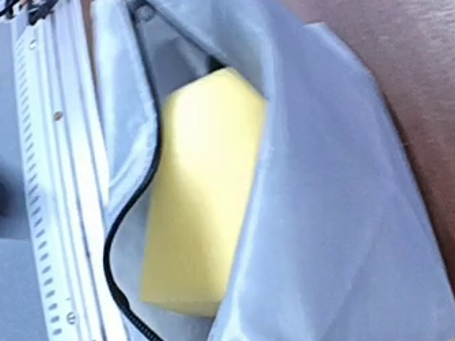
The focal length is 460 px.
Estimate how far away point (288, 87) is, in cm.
11.1
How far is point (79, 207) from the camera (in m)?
0.363
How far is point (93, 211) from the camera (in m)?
0.345
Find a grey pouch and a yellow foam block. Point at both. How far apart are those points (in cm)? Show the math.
Grey pouch: pixel (338, 296), depth ≈ 9.9 cm
Yellow foam block: pixel (215, 117), depth ≈ 13.5 cm
Gap across the image ≈ 5.4 cm
Depth gap = 13.5 − 9.9 = 3.6 cm
Distance = √(gap across the image² + depth gap²) = √(5.4² + 3.6²) = 6.5 cm
